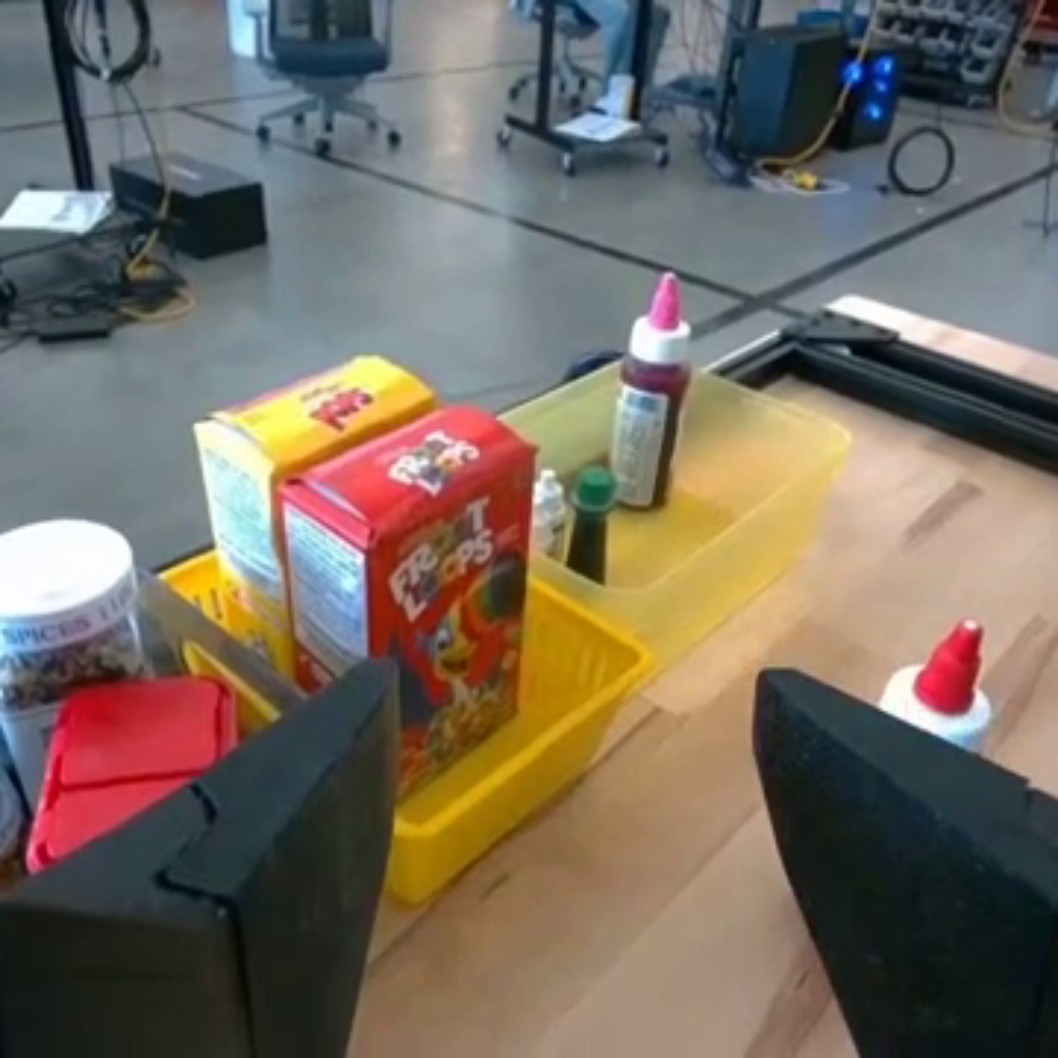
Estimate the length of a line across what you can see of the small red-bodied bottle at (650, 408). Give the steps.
Real size ≈ 11.7 cm
Edge pixels: (638, 507), (667, 274)
Size in the image = sqrt((667 - 638)^2 + (507 - 274)^2) = 235 px
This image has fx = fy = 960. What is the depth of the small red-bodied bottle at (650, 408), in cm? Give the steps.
Distance = focal length * real size / size in the image = 960 * 11.7 / 235 = 47.8 cm
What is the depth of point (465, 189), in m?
3.88
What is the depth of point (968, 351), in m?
0.68
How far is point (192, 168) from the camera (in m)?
3.28
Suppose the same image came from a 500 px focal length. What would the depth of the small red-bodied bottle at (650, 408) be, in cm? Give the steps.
Distance = focal length * real size / size in the image = 500 * 11.7 / 235 = 24.9 cm
